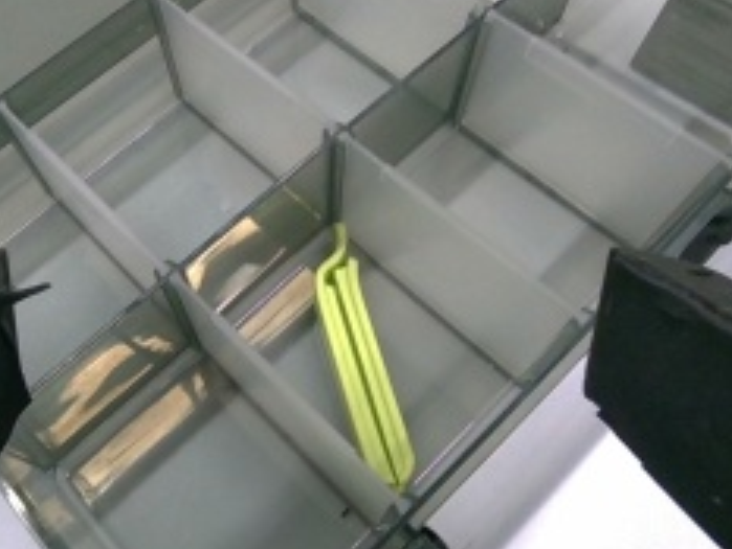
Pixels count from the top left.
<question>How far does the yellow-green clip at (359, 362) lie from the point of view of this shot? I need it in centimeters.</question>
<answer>It's about 16.3cm away.</answer>
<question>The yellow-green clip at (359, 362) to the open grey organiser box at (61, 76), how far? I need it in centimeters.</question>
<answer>roughly 10.1cm</answer>
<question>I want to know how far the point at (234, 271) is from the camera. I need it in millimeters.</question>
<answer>159mm, roughly.</answer>
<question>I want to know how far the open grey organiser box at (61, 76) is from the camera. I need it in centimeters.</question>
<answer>16.0cm from the camera.</answer>
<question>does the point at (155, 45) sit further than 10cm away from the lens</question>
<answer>Yes.</answer>
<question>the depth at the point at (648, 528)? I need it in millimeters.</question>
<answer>About 160mm from the camera.</answer>
